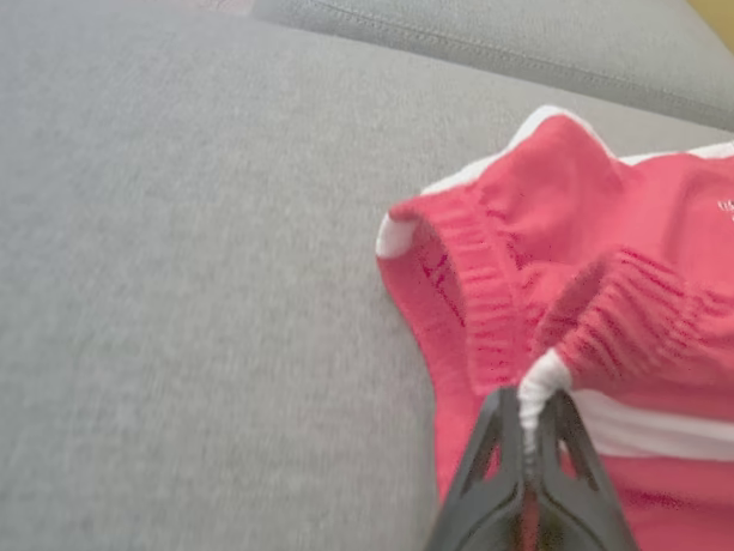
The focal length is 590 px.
[INFO] additional distance pixel (262, 88) beyond pixel (46, 167): 7 cm
[INFO] pixel (645, 106) depth value: 57 cm
[INFO] camera-to-pixel (304, 489) distance: 17 cm
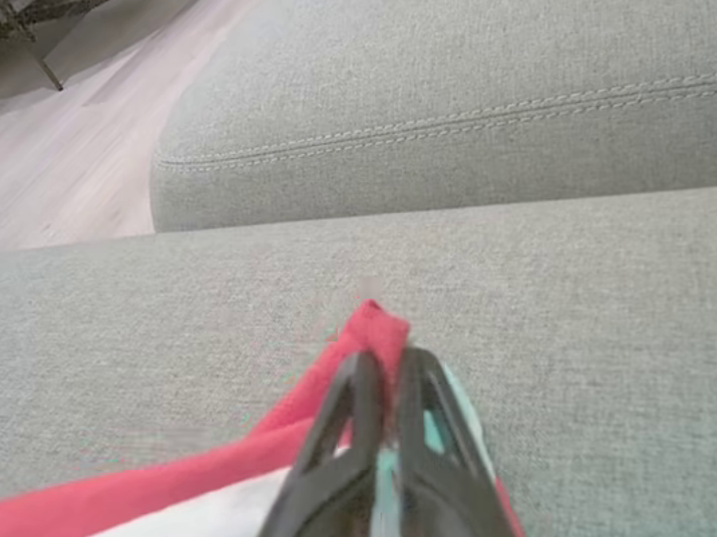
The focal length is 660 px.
[INFO] pixel (708, 312) depth value: 16 cm
[INFO] camera-to-pixel (47, 208) distance: 136 cm
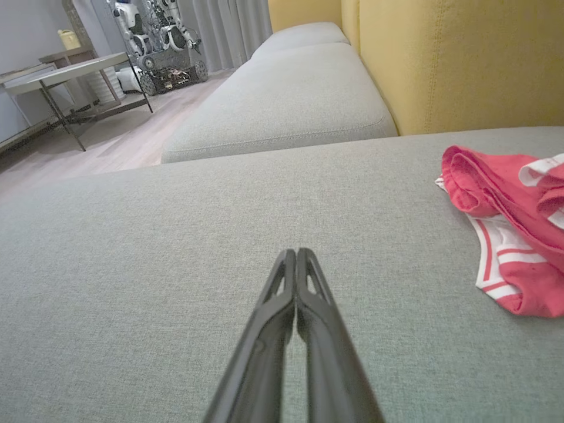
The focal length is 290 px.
[INFO] the table @ (70, 70) depth value: 186 cm
[INFO] camera-to-pixel (488, 337) distance: 17 cm
